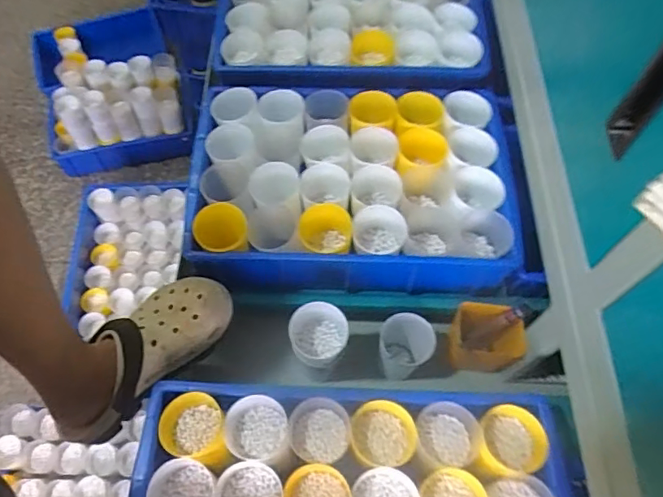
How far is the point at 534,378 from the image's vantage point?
0.714m

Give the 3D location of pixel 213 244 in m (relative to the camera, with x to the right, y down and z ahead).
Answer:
(-0.145, -0.005, 0.637)

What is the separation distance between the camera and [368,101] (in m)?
0.726

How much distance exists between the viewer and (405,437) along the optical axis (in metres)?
0.545

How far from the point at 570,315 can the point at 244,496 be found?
0.381 m

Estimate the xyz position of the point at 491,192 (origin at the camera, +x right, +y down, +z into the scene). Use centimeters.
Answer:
(20.2, -7.1, 68.3)

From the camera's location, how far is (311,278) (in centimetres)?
65.7

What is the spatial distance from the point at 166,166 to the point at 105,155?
0.168 meters

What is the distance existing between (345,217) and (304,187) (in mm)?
66

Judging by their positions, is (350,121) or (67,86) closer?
(350,121)

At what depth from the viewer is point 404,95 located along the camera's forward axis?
2.378 feet

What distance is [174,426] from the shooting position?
21.17 inches

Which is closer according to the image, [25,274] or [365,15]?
[25,274]

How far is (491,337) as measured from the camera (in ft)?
2.193

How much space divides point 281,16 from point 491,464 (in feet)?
2.152

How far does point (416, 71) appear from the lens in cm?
77.4

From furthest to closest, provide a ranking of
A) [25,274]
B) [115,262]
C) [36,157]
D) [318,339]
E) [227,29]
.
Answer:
[36,157] → [115,262] → [227,29] → [318,339] → [25,274]

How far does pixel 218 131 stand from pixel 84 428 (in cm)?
39.6

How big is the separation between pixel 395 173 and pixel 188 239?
0.885 feet

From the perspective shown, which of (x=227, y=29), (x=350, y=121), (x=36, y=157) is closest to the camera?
(x=350, y=121)

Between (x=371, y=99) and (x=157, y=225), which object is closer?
(x=371, y=99)

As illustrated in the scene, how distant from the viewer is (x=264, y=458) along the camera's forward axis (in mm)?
517

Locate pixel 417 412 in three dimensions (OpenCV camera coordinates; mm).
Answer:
(86, 166, 542)
